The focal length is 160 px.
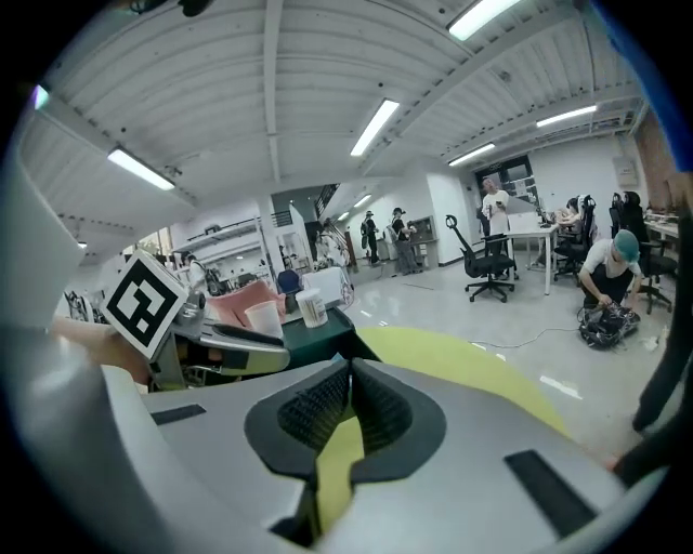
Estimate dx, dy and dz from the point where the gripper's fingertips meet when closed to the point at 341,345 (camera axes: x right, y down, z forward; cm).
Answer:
(-1.0, 7.7, 20.6)

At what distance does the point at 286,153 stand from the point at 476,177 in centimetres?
586.2

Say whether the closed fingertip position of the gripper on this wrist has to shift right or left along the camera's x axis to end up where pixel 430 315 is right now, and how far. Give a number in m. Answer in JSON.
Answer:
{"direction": "right", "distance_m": 0.990}

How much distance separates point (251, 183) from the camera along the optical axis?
3.084 meters

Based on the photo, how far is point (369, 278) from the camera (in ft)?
15.165

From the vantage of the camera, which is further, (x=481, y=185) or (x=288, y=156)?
(x=481, y=185)

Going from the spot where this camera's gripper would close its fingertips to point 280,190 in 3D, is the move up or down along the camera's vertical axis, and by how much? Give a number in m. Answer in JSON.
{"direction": "up", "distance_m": 2.101}

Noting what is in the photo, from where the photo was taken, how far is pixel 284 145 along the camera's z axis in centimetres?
226.9

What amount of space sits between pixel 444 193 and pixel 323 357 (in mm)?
5040

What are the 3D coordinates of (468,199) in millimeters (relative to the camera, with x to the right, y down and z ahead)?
(3689, -2521, 4173)

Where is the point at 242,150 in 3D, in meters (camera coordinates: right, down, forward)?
(-1.781, -2.138, 2.000)

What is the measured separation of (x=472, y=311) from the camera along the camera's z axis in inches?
64.55

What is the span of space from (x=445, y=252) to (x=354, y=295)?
2.634 m

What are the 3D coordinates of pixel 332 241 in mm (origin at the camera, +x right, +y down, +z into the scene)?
(-329, -742, 3108)

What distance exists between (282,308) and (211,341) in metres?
1.839

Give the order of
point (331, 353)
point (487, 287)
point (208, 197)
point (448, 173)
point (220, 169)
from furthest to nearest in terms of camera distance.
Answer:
1. point (448, 173)
2. point (208, 197)
3. point (220, 169)
4. point (487, 287)
5. point (331, 353)

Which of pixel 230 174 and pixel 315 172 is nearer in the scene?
pixel 230 174

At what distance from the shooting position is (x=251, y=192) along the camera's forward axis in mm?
3130

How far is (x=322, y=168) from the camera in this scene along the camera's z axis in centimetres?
341.7

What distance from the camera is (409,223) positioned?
4.420m

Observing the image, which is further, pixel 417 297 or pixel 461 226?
pixel 461 226

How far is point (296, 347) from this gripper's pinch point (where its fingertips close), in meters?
0.209

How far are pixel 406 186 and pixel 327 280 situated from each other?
11.840 feet

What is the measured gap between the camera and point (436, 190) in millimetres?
3708

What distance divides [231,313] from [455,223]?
2.694 meters

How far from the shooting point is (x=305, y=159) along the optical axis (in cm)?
289.1

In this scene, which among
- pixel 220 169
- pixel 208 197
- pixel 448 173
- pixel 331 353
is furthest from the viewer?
pixel 448 173
